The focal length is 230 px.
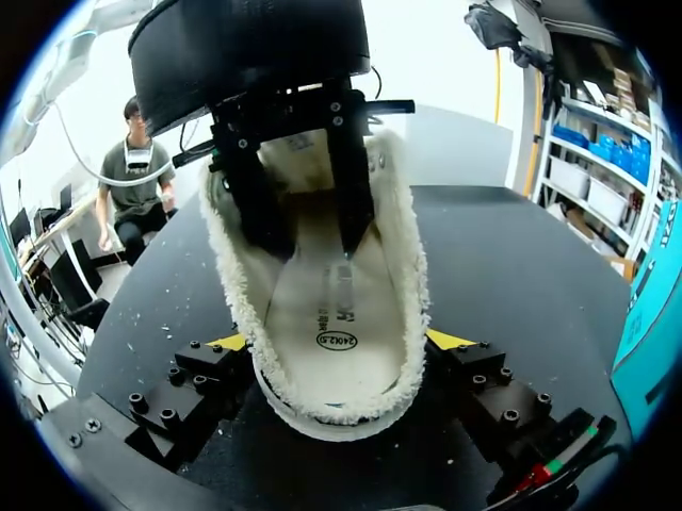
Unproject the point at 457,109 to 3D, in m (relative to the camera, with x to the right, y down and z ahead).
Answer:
(0.771, -0.945, 1.121)

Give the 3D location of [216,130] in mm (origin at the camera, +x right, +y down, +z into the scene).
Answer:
(-59, -57, 83)

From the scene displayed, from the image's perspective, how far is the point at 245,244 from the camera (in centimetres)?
12.5

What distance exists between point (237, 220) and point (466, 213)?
276 mm

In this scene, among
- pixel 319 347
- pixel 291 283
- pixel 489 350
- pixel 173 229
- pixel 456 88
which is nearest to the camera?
pixel 489 350

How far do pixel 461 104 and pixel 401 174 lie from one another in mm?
1555

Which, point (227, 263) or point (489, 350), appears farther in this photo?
point (227, 263)

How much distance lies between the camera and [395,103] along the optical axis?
9.5 centimetres

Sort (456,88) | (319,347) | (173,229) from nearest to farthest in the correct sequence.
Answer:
(319,347) → (173,229) → (456,88)

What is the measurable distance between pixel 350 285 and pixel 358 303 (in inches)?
0.58

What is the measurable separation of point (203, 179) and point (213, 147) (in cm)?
1.8

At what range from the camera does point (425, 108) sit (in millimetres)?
280

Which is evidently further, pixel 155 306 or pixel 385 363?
pixel 155 306

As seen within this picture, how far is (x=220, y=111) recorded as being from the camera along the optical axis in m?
0.076

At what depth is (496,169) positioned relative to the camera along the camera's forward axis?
375 millimetres

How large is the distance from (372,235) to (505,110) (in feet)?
6.697

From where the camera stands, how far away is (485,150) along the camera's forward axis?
0.343 meters

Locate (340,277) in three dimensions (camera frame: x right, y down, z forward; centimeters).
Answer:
(0.0, 1.5, 12.9)

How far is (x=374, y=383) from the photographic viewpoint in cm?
7.0

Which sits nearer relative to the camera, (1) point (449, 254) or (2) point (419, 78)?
(1) point (449, 254)

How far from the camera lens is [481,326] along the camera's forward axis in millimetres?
123

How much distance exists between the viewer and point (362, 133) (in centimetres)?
10.0

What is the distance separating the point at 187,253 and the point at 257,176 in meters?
0.150
